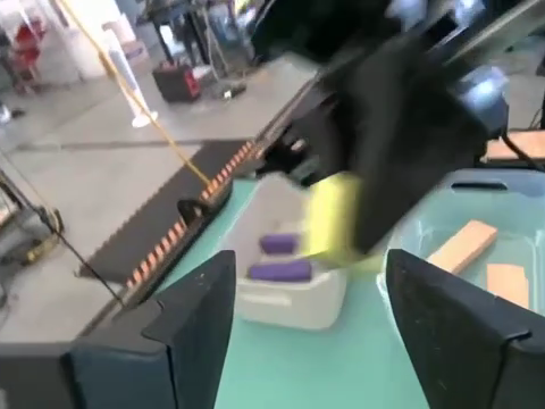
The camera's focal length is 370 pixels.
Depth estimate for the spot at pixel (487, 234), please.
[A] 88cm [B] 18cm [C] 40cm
[C]
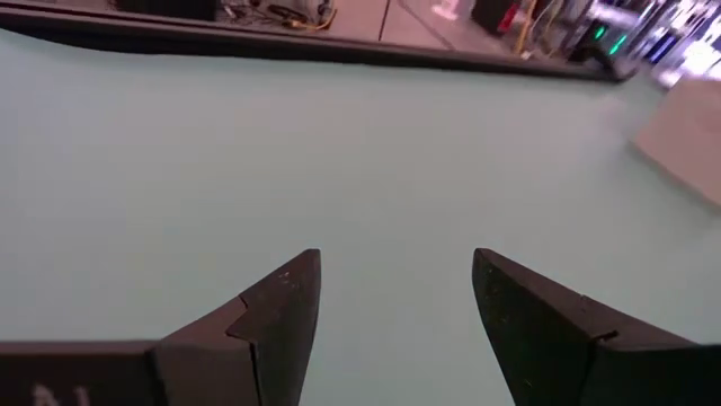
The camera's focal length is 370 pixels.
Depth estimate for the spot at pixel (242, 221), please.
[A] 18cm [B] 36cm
[A]
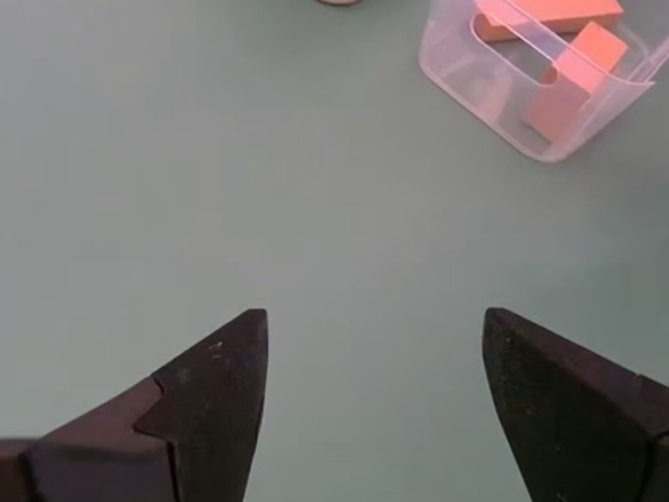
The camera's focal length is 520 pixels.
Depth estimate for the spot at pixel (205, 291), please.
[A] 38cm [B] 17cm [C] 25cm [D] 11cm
[C]
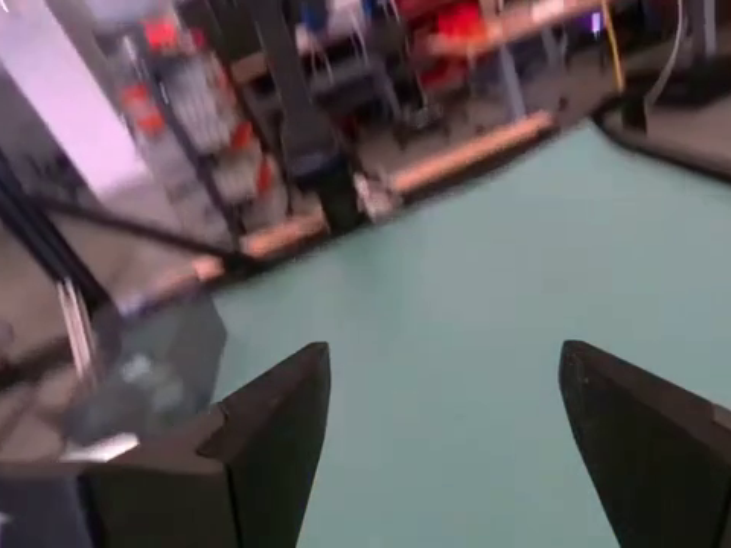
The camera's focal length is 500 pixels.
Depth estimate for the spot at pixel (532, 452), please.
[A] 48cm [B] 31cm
[B]
